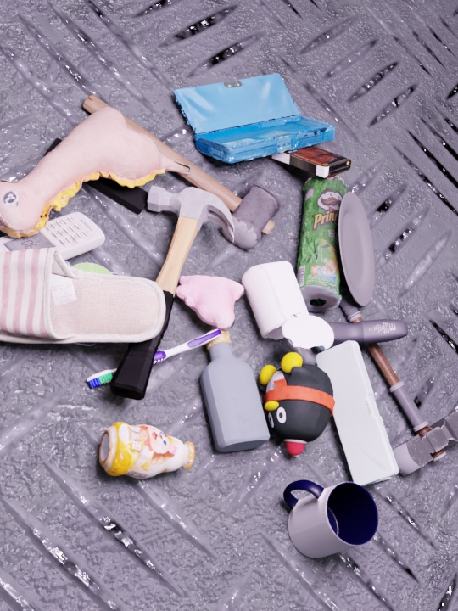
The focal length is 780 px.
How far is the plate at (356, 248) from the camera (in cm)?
121.7
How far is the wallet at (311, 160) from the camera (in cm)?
126.1
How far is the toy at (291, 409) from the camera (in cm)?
104.9
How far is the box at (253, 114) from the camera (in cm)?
126.3
